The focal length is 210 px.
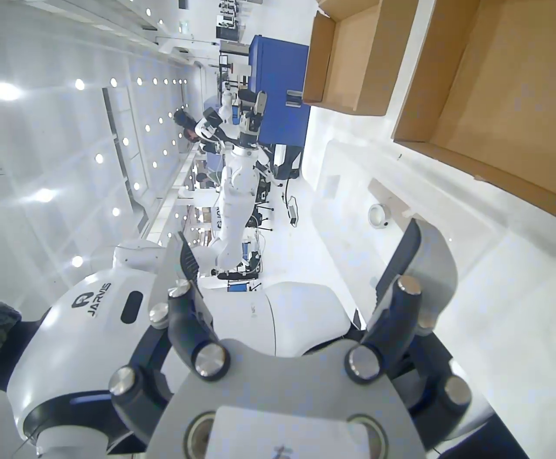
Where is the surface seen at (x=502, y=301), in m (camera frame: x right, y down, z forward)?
(0.251, 0.097, 0.224)

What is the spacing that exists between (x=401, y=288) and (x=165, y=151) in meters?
6.86

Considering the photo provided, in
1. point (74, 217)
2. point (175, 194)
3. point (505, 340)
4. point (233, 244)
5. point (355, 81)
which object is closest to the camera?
point (505, 340)

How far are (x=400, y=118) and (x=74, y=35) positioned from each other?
5.05 m

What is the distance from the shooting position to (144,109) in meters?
4.87

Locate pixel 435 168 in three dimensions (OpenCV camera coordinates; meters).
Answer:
(0.225, -0.074, 0.306)

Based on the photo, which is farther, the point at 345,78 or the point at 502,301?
the point at 345,78

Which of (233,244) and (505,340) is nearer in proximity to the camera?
(505,340)

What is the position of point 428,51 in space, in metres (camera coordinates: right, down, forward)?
(0.172, -0.200, 0.237)

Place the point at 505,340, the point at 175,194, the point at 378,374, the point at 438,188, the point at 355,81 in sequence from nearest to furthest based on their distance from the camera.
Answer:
the point at 378,374 → the point at 505,340 → the point at 438,188 → the point at 355,81 → the point at 175,194

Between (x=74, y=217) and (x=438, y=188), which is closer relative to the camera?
(x=438, y=188)

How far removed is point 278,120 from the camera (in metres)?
1.41

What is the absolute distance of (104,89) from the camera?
3.64m

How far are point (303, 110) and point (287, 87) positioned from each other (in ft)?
0.58

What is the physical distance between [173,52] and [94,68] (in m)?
2.64

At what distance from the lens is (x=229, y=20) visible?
4417mm

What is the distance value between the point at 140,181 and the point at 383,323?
607.9 centimetres

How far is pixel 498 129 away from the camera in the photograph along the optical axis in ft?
0.73

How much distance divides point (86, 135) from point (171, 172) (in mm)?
2674

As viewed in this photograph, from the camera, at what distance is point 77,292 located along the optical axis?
0.34 m

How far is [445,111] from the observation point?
28.0 cm

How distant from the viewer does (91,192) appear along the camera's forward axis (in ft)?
11.53

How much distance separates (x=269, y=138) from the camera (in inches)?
57.16
